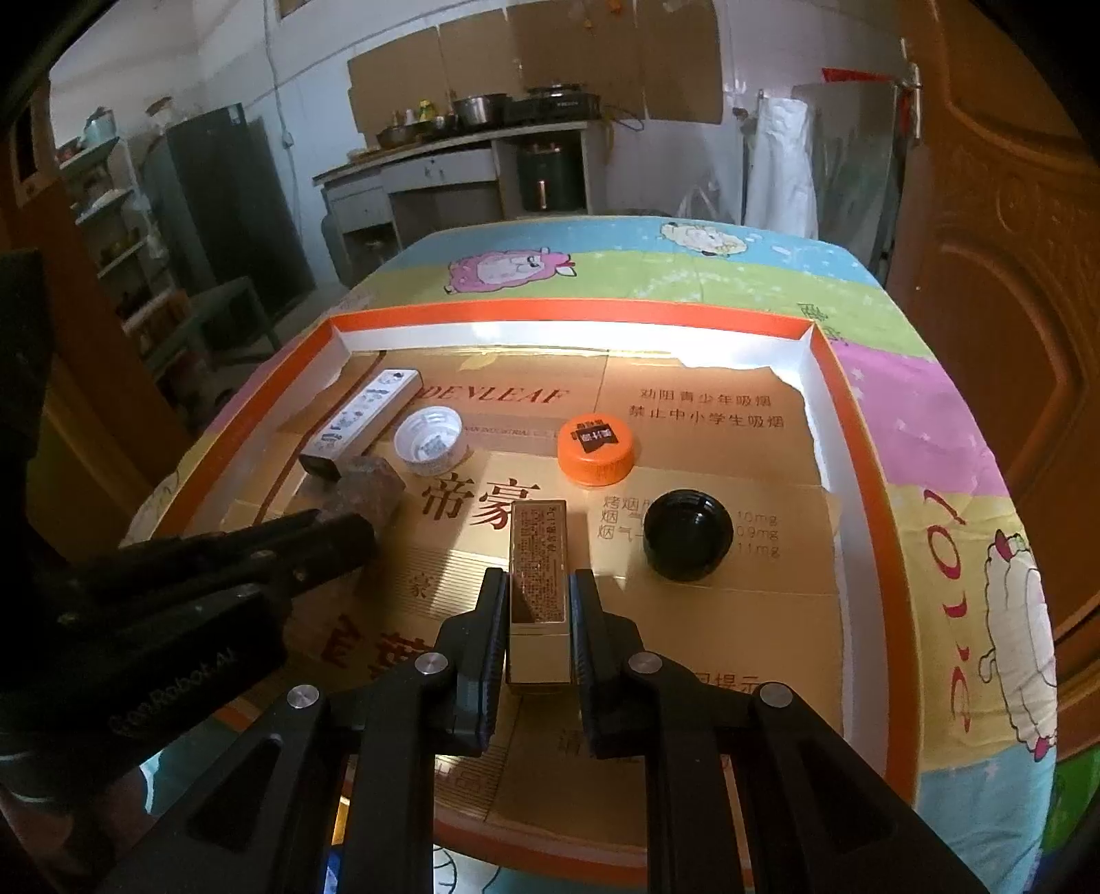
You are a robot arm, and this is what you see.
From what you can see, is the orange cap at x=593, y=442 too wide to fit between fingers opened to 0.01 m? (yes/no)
yes
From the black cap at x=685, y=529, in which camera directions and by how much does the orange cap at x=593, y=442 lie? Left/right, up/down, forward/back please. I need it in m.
left 0.027 m, up 0.029 m and forward 0.026 m
